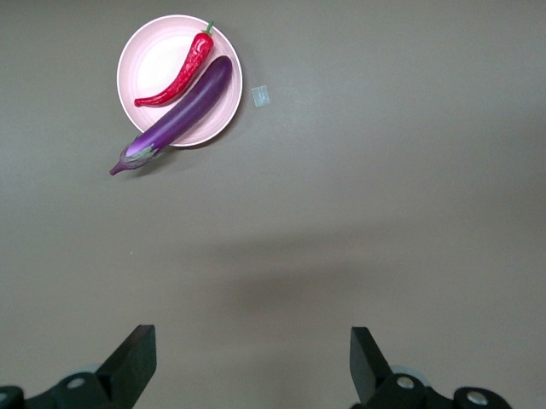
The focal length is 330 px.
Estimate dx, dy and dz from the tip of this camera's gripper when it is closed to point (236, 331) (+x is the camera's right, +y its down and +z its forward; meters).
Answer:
(-0.060, 0.159, 0.428)

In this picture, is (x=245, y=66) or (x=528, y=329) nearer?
(x=245, y=66)

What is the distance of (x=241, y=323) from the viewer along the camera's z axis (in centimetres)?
59.0

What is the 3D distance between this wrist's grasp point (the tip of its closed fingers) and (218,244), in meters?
0.417

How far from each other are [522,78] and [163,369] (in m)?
0.785

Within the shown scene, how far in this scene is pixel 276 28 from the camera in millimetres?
521

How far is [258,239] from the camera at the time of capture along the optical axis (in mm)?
568

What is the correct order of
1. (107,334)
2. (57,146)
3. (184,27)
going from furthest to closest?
(107,334) → (57,146) → (184,27)

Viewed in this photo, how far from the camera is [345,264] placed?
0.569 metres

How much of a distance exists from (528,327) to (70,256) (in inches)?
32.15

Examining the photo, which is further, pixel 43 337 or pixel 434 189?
pixel 43 337

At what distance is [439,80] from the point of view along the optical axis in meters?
0.522

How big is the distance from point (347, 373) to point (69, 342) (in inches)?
20.30

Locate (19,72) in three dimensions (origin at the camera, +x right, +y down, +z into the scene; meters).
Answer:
(-0.424, -0.224, 0.543)

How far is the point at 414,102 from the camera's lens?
0.528 metres

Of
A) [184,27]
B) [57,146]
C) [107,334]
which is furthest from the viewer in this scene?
[107,334]

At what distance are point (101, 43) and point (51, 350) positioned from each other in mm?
556

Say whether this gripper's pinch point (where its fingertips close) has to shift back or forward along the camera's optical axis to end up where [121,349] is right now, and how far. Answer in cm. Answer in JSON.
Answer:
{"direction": "back", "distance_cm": 3.9}

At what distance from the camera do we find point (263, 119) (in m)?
0.541

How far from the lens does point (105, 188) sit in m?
0.565

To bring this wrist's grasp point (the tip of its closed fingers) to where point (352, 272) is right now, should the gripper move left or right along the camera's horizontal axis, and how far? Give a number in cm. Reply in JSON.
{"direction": "right", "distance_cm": 14.3}

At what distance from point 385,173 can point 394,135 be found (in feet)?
0.204

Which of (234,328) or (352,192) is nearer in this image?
(352,192)

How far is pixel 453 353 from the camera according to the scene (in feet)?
1.917

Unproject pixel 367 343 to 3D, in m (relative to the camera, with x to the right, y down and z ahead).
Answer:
(0.036, 0.054, 0.130)

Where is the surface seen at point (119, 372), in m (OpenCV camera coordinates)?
(-0.055, 0.058, 0.116)

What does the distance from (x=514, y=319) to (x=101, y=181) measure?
75.4 cm
